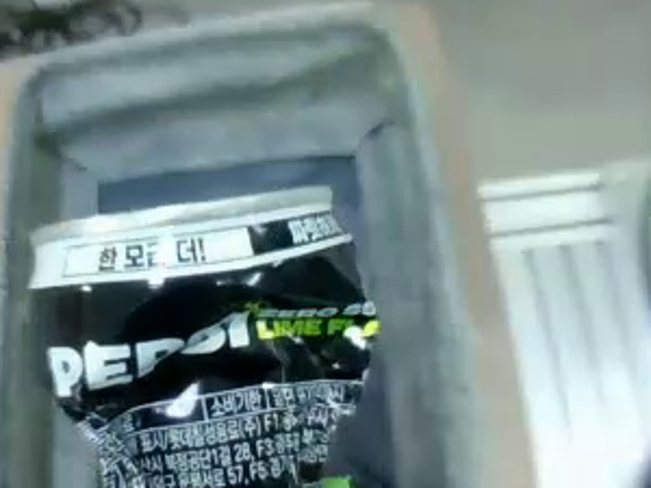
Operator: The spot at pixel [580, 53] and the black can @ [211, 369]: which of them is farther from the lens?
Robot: the spot at pixel [580, 53]
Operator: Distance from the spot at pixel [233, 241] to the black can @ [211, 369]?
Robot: about 2.1 cm
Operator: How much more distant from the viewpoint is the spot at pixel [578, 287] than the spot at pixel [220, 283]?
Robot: about 46.9 cm
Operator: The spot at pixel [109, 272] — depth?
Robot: about 12.0 cm
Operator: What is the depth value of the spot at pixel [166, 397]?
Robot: about 12.0 cm
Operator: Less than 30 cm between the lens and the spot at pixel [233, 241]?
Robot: yes
